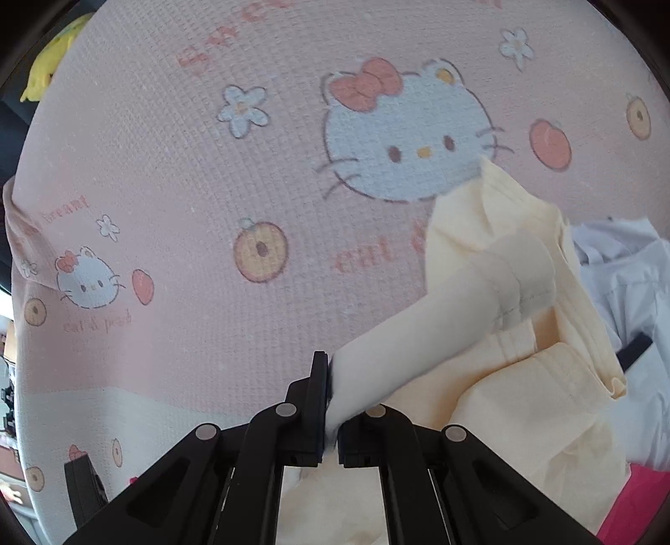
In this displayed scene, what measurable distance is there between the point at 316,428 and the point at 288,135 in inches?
8.63

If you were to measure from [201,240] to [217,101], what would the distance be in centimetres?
14.5

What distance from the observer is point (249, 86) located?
0.179 meters

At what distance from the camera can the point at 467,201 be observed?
0.197 meters

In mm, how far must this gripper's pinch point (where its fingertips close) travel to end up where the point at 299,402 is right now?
53

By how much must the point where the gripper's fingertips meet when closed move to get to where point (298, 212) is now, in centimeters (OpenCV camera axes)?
(-3.3, -10.3, 9.8)

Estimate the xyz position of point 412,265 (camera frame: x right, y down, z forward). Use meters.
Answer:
(0.065, -0.017, 0.206)

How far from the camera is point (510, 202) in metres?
0.180

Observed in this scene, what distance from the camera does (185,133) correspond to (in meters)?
0.193

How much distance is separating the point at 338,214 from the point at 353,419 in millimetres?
183

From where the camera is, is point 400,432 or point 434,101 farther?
point 434,101

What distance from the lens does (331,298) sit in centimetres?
22.1

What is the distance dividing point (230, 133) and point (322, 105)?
0.088 m

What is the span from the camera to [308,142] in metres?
0.199

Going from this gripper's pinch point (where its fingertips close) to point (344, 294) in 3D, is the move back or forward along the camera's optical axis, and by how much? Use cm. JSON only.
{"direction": "forward", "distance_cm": 9.0}

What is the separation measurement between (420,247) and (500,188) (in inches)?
3.85

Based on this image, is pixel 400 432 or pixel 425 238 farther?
pixel 425 238

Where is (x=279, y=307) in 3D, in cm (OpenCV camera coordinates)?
(-5.0, 1.9, 23.4)

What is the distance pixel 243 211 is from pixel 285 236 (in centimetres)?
4.9

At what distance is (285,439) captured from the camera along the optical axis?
0.063 meters

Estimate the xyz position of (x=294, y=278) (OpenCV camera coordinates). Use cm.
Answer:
(-3.6, -0.7, 23.4)

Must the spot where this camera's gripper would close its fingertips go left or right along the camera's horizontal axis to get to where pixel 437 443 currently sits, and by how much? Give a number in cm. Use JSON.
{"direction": "right", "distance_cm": 2.8}

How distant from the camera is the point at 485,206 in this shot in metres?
0.189

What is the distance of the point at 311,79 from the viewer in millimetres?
178

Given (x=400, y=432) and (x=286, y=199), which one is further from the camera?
(x=286, y=199)
